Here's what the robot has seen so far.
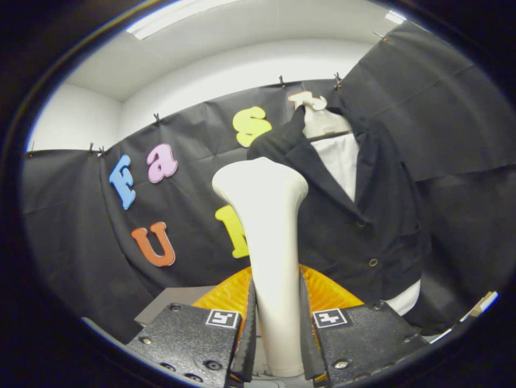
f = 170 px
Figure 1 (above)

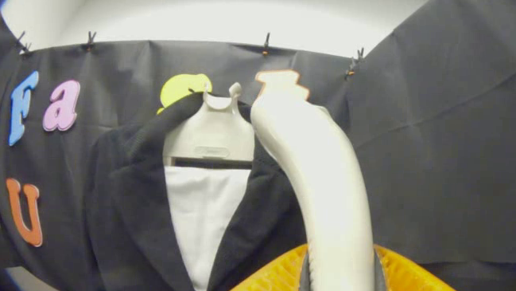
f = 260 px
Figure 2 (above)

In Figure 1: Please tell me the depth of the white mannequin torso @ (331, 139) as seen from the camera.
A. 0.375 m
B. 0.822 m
A. 0.375 m

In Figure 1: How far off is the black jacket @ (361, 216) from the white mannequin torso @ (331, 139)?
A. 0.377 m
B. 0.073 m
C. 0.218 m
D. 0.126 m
C. 0.218 m

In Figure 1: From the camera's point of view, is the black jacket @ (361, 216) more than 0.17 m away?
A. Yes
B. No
A. Yes

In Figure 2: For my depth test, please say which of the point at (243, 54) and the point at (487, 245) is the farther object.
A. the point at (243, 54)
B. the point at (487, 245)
A. the point at (243, 54)

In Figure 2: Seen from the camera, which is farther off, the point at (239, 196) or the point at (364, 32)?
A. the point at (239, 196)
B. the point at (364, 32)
B. the point at (364, 32)

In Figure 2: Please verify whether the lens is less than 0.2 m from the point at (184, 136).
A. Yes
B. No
B. No

